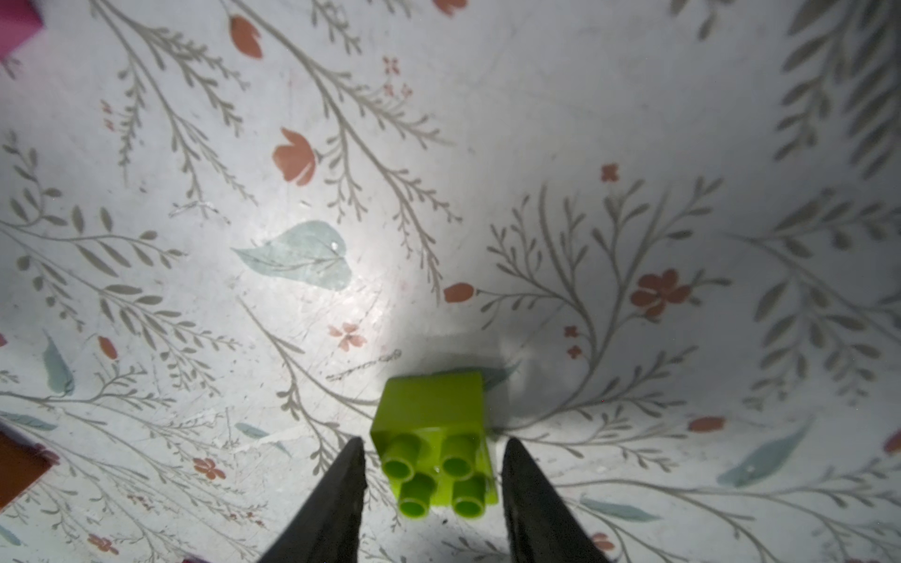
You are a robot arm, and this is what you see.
Find the depth of the lime green square studded brick at (x=427, y=432). (in millimetres) 84 mm
How wide does the lime green square studded brick at (x=427, y=432) measure (millimetres)? 30 mm
